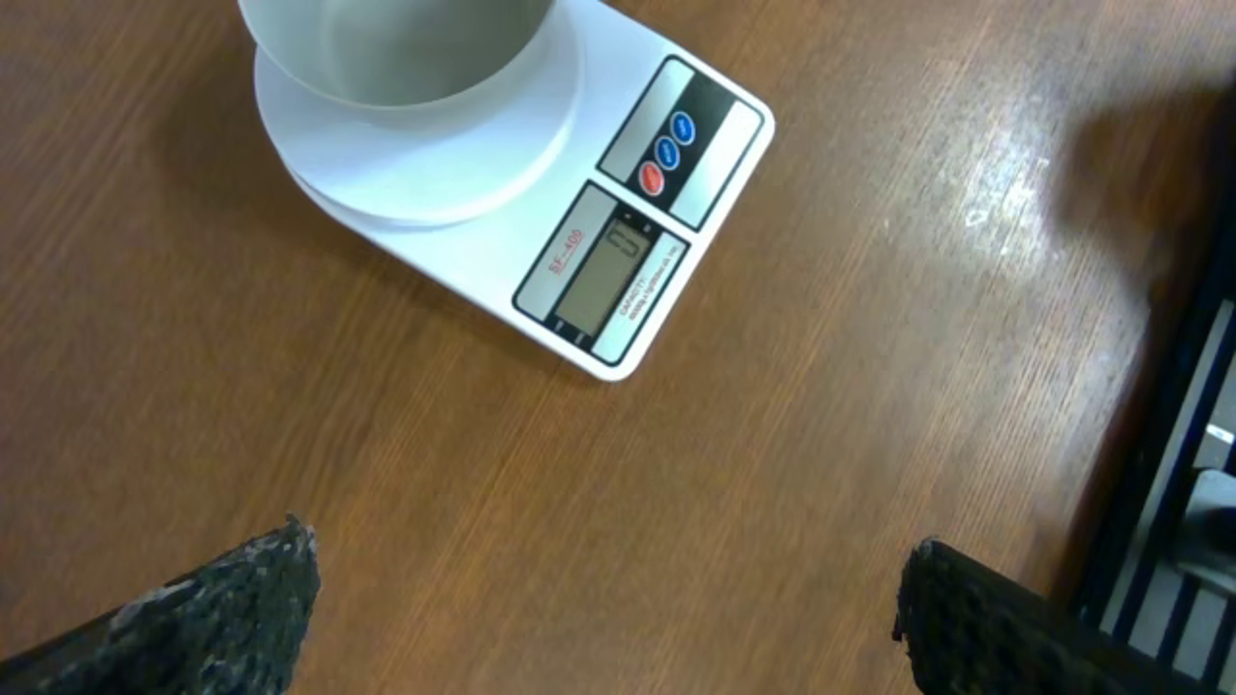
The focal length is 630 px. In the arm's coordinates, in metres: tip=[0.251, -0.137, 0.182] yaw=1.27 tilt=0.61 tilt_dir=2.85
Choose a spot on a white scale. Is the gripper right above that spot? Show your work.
White scale: pixel (547, 186)
Going straight down, the gripper lands at: (618, 489)
Error right in the image: about -0.033 m
Error up in the image: about 0.134 m
Image right, in the arm's axes = (cos(yaw), sin(yaw)) = (cos(1.27), sin(1.27)) = (0.296, 0.955)
Image up, in the arm's axes = (-sin(yaw), cos(yaw)) = (-0.955, 0.296)
Move = error right * image right + error up * image up = -0.033 * (0.296, 0.955) + 0.134 * (-0.955, 0.296) = (-0.138, 0.008) m
Goal = tip + move = (0.251, -0.137) + (-0.138, 0.008) = (0.113, -0.129) m
Distance to move = sqrt((-0.138)^2 + 0.008^2) = 0.138 m
Lined up (within 0.02 m)? 0.138 >= 0.02, so no
